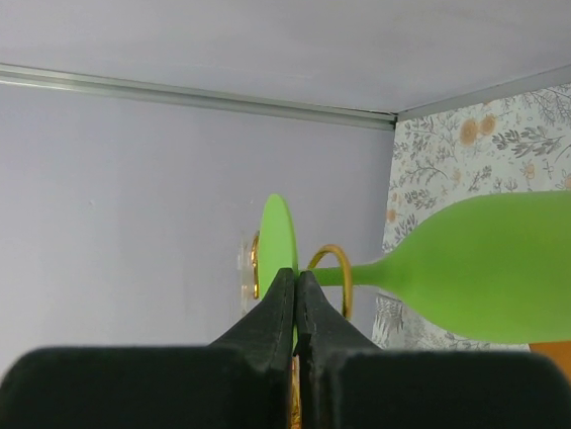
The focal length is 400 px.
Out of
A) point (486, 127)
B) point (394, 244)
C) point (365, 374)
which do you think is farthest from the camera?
point (394, 244)

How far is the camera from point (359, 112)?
82.2 centimetres

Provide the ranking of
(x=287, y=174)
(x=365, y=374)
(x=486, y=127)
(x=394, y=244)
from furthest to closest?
1. (x=287, y=174)
2. (x=394, y=244)
3. (x=486, y=127)
4. (x=365, y=374)

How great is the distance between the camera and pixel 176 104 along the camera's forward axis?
0.769m

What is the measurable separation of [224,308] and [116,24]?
0.578 meters

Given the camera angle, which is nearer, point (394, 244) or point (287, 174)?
point (394, 244)

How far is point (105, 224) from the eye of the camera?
0.775m

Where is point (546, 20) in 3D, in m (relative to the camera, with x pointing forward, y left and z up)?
(0.320, -0.216, 0.160)

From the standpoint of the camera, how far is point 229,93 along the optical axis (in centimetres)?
75.8

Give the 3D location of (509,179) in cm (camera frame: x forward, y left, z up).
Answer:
(48.8, -28.4, 4.4)

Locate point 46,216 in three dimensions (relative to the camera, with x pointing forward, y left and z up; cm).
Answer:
(75.3, 44.7, -0.3)

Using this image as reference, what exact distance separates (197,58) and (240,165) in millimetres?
302

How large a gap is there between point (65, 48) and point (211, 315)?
0.546 metres

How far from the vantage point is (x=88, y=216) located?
76.7 centimetres

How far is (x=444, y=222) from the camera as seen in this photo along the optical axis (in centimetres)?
18.8

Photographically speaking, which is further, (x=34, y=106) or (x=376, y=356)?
(x=34, y=106)

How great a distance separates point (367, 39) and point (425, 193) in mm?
342

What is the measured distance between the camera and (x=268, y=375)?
0.144ft

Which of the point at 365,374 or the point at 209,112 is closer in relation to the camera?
the point at 365,374

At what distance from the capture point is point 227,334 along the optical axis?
83 mm

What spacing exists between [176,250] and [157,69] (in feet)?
1.158

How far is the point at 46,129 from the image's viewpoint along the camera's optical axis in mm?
733

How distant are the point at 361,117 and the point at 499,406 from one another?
84.6 centimetres
